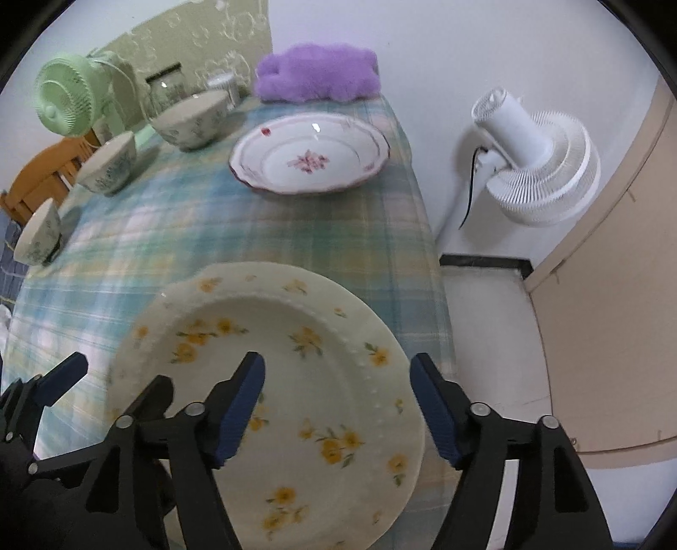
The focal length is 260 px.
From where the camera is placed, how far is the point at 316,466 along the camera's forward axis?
13.2 centimetres

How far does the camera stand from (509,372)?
849 mm

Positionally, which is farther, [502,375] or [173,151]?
[502,375]

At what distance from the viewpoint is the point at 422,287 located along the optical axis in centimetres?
20.6

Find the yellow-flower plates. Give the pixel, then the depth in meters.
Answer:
(271, 381), 0.158 meters

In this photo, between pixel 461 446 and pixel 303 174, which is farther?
pixel 303 174

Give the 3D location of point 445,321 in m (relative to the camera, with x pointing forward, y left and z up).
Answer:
(0.195, -0.087, -0.025)

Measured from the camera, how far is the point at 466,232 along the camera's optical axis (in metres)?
0.85

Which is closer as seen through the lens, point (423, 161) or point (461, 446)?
point (461, 446)

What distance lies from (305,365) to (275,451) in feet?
0.20

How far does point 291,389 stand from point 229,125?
0.42 metres

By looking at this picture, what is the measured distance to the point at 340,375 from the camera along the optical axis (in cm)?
14.8

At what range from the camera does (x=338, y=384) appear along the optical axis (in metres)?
0.15

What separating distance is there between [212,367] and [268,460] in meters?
0.07

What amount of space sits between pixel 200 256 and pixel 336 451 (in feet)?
0.66

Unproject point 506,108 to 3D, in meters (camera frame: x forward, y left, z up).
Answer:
(0.278, -0.279, 0.296)

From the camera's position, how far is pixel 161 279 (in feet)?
0.69

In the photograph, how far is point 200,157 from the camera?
12.06 inches
